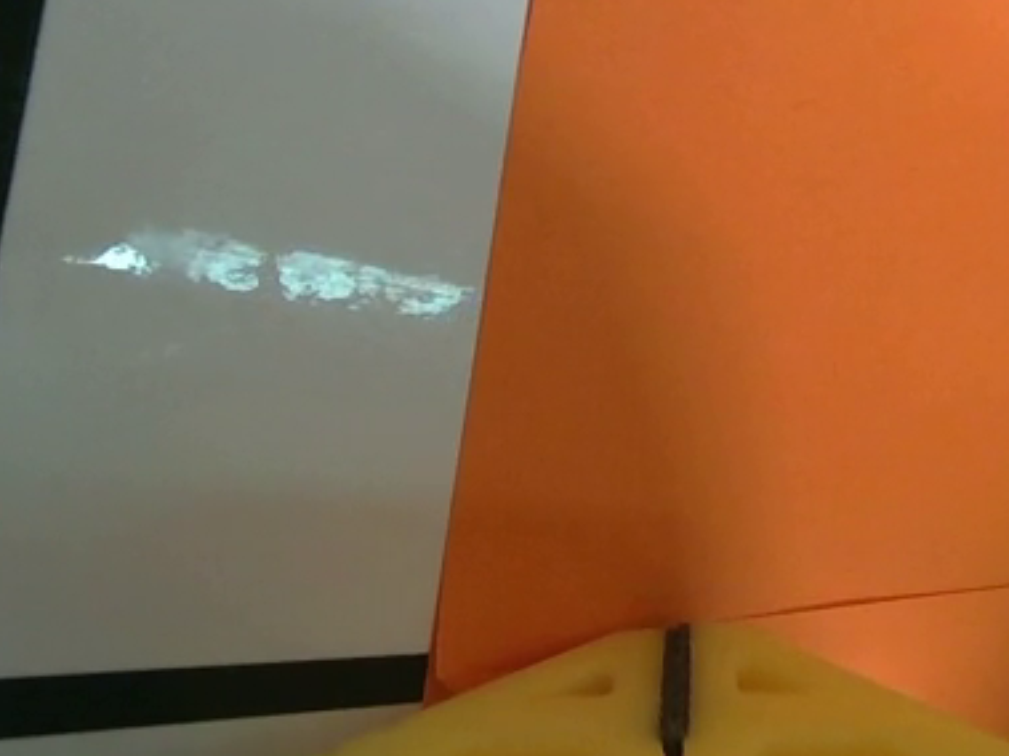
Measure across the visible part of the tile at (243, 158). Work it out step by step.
Actual size ≈ 3.0 cm
Endpoints: (28, 125), (493, 198)
Size in the image = √((493 − 28)² + (198 − 125)²) = 471 px
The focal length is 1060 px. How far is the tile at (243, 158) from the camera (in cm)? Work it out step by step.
Distance from the camera = focal length × actual size ÷ size in the image = 1060 × 3.0 ÷ 471 = 6.8 cm
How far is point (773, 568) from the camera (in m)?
0.101
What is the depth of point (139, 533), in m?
0.068
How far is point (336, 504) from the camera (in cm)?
7.5
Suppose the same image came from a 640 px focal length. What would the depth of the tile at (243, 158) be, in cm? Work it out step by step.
Distance from the camera = focal length × actual size ÷ size in the image = 640 × 3.0 ÷ 471 = 4.1 cm
